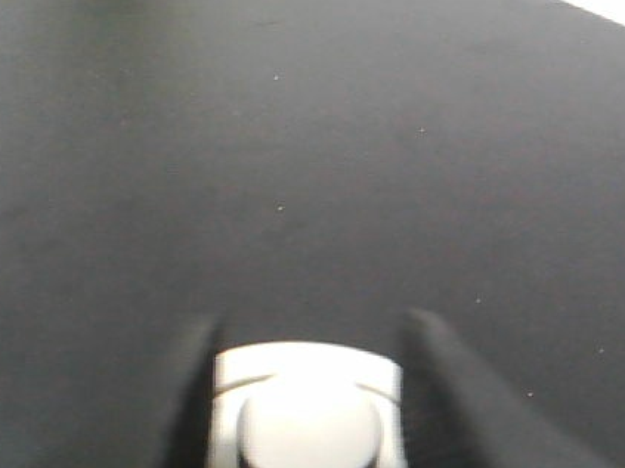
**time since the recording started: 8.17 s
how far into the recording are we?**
8.17 seconds

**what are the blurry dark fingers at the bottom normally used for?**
gripping and holding things

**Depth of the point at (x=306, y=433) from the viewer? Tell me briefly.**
Depth: 10.4 centimeters.

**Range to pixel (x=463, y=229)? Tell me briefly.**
35.3 centimeters or so.

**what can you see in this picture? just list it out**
a rounded white object, blurry dark gripper fingers on either side of it, and a dark surface with a few pale specks.

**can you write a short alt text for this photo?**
a close-up of a rounded white object between two blurry dark gripper fingers, over a dark speckled surface.

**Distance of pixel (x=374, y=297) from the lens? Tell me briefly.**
Estimated at 30.5 centimeters.

